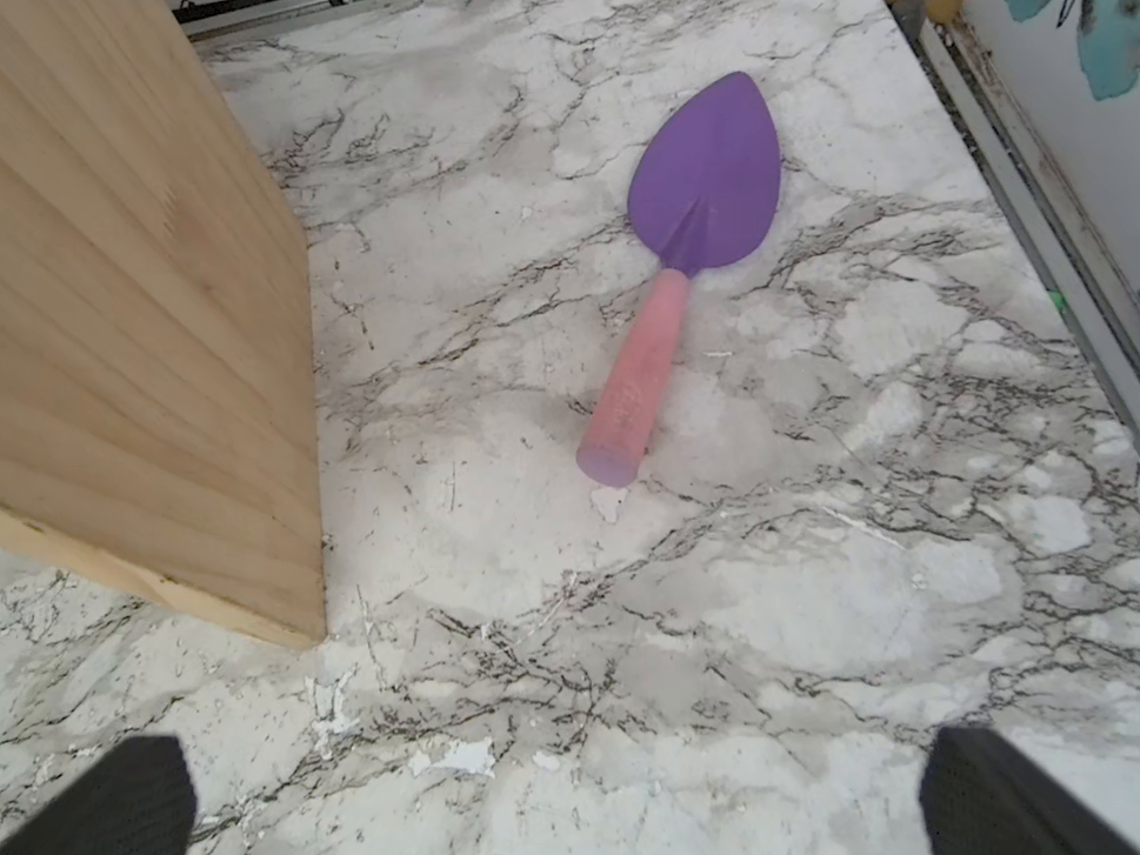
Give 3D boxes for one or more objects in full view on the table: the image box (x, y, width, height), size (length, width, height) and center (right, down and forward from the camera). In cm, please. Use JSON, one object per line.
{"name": "purple garden trowel", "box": [576, 72, 205, 415], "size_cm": [20.8, 6.7, 3.8], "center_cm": [4.4, -7.4, 36.0]}

